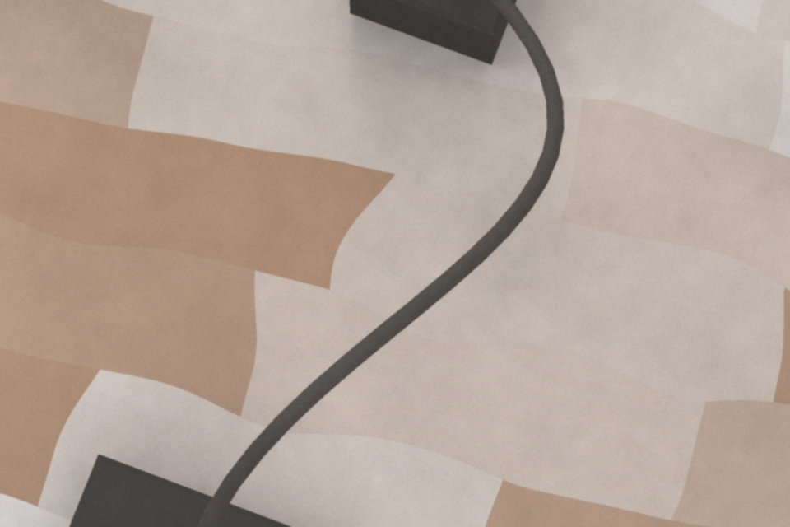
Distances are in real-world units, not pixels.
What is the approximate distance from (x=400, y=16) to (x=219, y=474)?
0.183m

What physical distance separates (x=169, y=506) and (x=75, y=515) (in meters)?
0.034

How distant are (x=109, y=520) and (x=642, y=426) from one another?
7.86 inches

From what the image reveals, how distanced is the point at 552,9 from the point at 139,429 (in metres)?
0.223

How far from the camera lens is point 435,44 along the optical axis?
3.973ft

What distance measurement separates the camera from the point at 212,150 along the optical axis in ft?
3.952

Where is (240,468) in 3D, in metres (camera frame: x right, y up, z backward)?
(-0.048, -0.064, -0.998)

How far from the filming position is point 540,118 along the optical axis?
120.8 cm

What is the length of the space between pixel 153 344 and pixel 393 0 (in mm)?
155

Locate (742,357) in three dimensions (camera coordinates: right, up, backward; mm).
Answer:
(129, -35, -1188)

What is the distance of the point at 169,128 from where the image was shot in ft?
3.958

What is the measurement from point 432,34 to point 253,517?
19.7cm

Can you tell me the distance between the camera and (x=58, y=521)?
3.851 feet

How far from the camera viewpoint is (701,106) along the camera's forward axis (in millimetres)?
1209

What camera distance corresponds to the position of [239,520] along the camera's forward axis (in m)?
1.140

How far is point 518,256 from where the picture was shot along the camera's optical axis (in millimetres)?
1196

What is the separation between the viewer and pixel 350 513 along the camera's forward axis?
3.854ft

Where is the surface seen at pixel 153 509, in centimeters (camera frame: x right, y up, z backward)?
(-8.6, -8.7, -114.1)
